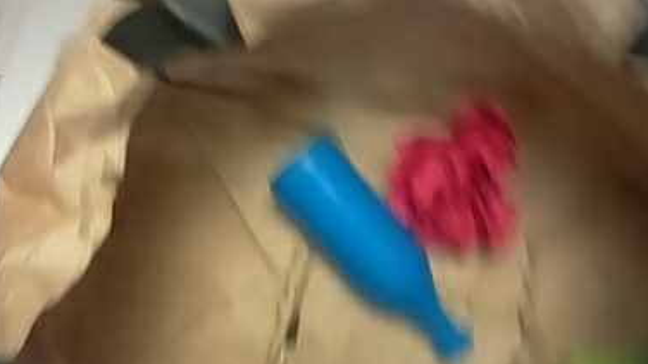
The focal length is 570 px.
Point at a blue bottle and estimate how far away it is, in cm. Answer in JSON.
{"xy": [319, 190], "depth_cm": 24.0}
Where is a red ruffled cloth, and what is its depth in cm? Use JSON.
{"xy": [447, 194], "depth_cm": 24.0}
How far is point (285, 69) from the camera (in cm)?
26.8
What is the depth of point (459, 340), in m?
0.25
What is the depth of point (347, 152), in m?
0.27
